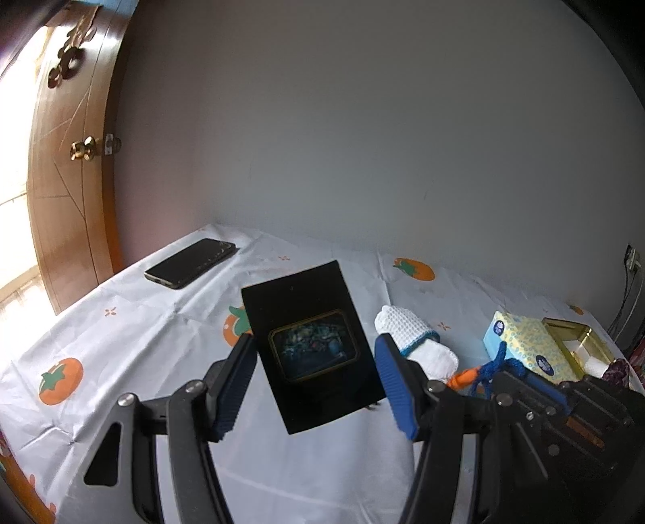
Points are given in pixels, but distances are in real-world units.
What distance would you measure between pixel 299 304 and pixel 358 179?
40.7 cm

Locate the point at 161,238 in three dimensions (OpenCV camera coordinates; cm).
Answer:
(-44.0, -10.6, 60.3)

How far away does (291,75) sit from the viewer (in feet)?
1.255

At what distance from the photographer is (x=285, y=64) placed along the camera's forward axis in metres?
0.372

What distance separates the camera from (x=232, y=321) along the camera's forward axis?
253mm

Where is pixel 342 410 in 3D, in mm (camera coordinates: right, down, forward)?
(14, 67, 109)

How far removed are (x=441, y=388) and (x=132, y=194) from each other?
2.659ft

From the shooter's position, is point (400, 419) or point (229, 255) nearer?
point (400, 419)

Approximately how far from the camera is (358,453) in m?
0.141

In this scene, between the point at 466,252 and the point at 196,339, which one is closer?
the point at 196,339

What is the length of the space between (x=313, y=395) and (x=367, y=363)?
32 mm

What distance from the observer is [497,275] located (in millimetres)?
479

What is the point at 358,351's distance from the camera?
118 millimetres

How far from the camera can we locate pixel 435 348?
19.5 centimetres

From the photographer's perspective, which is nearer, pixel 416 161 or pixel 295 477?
pixel 295 477

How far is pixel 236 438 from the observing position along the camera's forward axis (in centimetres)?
13.9

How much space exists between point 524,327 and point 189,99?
2.535ft
